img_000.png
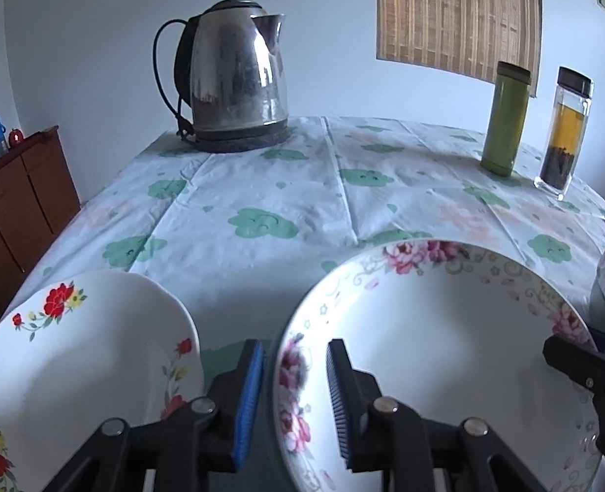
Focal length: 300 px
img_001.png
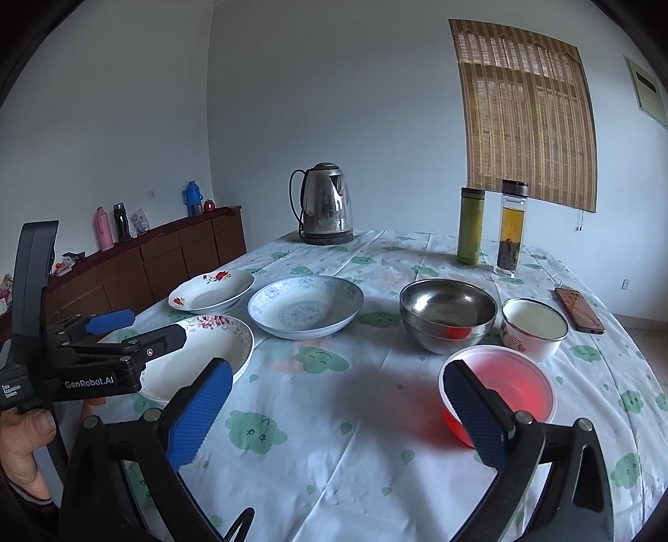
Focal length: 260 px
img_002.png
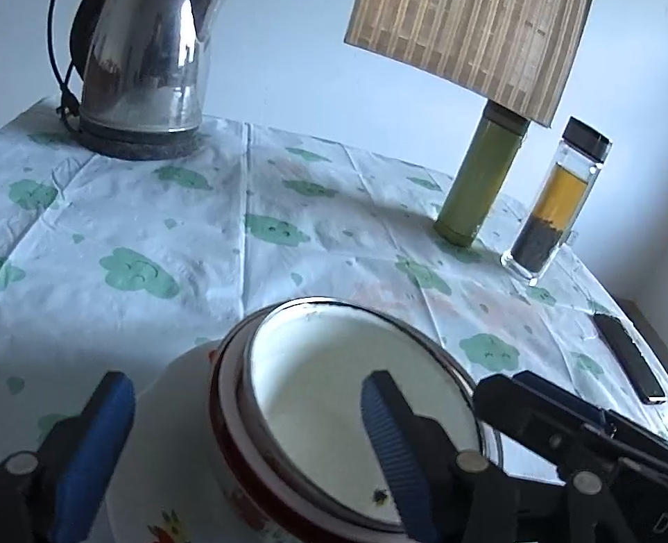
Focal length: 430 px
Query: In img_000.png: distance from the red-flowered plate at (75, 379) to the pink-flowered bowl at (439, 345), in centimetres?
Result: 21.9
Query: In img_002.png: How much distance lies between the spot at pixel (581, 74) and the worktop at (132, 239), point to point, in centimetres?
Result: 239.4
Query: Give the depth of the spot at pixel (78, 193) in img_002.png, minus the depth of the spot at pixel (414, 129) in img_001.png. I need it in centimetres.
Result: -124.1
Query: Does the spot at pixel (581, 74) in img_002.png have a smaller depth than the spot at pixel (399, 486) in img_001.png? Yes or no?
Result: no
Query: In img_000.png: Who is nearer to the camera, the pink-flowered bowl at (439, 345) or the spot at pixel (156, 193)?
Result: pink-flowered bowl at (439, 345)
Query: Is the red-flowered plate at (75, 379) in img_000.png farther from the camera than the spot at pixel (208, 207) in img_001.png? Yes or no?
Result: no
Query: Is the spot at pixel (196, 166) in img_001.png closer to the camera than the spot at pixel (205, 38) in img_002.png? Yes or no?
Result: no
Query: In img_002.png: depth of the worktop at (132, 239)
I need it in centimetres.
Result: 31.9
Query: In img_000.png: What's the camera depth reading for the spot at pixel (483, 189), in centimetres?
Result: 34.2
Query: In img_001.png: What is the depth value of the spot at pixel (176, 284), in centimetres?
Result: 191.3
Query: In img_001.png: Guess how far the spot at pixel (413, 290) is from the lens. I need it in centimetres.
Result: 34.9
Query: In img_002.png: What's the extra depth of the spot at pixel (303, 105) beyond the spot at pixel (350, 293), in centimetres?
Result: 136.5
